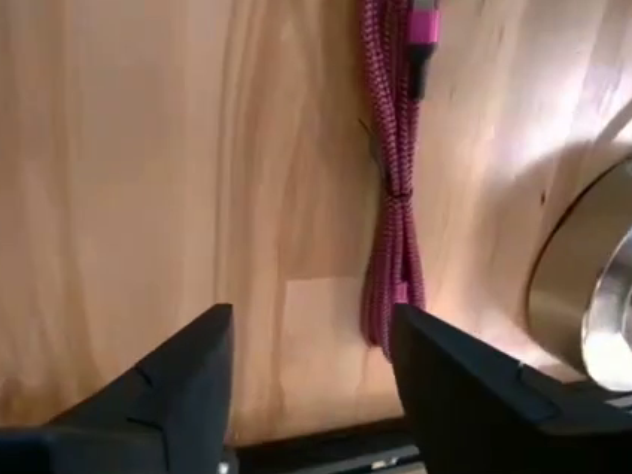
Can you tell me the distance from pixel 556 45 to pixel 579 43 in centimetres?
1.2

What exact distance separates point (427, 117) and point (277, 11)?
0.251ft

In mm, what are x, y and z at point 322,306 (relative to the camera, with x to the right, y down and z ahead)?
(3, 31, 220)

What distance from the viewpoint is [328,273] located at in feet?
0.703

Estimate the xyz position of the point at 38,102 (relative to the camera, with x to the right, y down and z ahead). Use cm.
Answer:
(-8.7, -4.2, 14.3)

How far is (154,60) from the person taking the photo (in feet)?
0.503

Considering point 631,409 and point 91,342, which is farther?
point 631,409

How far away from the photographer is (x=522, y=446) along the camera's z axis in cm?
6.2

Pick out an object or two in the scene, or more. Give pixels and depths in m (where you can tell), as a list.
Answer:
- table (55,194): 0.155 m
- coiled magenta USB cable (397,148)

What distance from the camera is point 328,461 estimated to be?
0.785ft

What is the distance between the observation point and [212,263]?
189 millimetres

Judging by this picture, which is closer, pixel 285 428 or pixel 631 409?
pixel 285 428

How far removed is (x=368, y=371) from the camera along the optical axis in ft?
0.811

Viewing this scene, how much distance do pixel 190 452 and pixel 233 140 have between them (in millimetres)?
126

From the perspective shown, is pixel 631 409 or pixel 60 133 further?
pixel 631 409

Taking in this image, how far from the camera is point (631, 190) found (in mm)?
240

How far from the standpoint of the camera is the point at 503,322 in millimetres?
275

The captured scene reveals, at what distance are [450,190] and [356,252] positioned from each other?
52 mm
